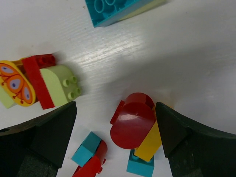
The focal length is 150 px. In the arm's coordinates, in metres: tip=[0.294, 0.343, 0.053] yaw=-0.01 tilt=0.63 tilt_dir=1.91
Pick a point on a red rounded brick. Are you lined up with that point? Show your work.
Red rounded brick: pixel (133, 124)
Spot straight below the gripper: (123, 94)
Error right in the image ≈ 0.018 m
Error up in the image ≈ -0.021 m
Image right, in the arm's axes = (cos(yaw), sin(yaw)) = (cos(-0.01), sin(-0.01)) = (1.000, -0.010)
Image up, in the arm's axes = (-sin(yaw), cos(yaw)) = (0.010, 1.000)
Move = error right × image right + error up × image up = 0.018 × (1.000, -0.010) + (-0.021) × (0.010, 1.000) = (0.018, -0.021) m
Goal = tip + move = (0.294, 0.343) + (0.018, -0.021) = (0.312, 0.322) m
Distance to move = √(0.018² + (-0.021)²) = 0.028 m
Lined up (within 0.02 m)? 0.028 ≥ 0.02, so no
